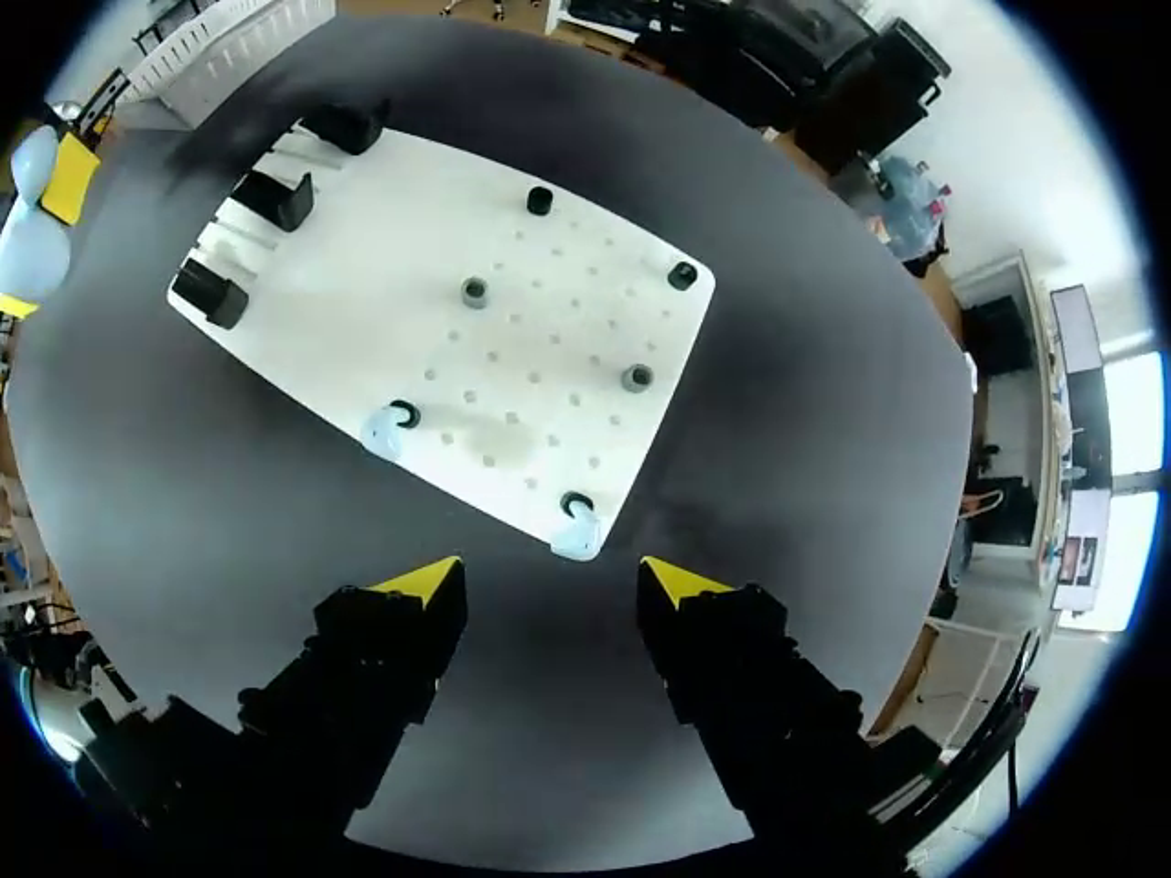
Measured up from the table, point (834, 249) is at 0 mm.
